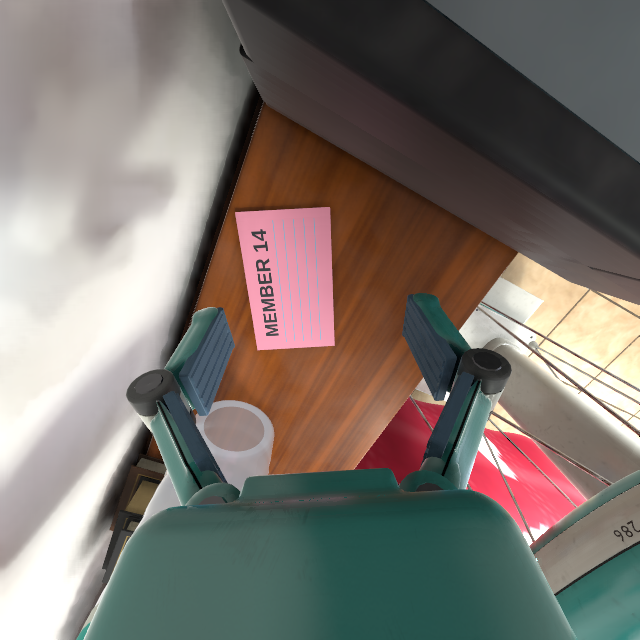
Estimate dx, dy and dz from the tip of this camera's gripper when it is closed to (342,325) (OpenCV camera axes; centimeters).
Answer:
(2.3, 0.3, 13.2)

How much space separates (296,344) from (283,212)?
12.1 centimetres

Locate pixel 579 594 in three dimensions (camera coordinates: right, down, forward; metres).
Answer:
(0.263, 0.278, 0.282)

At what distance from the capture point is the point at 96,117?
90 millimetres

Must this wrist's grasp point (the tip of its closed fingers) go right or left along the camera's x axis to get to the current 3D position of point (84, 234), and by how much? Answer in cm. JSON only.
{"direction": "left", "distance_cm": 8.9}

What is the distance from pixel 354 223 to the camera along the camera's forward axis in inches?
9.06

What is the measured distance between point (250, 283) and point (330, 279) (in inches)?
2.79

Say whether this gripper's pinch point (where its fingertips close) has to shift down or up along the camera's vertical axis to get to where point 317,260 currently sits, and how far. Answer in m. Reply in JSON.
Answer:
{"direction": "up", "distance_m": 0.054}

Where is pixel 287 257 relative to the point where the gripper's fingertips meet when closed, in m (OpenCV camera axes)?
(-0.026, -0.056, 0.101)

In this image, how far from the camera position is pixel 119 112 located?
98 millimetres

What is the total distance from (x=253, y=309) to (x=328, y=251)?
0.086 meters

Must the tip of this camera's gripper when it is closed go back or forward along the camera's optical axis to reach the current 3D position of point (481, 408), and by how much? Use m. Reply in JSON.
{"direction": "back", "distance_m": 0.049}

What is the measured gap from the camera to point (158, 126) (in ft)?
0.403

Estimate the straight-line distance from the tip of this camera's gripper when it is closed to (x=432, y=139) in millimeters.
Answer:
90

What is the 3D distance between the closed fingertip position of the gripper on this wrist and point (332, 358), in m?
0.152

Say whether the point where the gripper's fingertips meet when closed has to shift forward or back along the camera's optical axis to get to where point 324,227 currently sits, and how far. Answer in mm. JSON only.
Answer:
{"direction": "forward", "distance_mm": 92}

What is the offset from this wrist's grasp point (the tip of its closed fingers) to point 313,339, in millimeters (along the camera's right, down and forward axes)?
(-5, 17, 134)

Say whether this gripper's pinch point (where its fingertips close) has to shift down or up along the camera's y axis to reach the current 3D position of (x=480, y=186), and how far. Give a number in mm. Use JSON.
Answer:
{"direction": "up", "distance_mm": 65}

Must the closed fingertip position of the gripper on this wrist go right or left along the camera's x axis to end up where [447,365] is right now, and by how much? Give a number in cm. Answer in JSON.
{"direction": "right", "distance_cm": 4.7}

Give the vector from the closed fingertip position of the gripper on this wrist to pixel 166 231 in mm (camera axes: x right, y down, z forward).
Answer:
(-94, -58, 37)
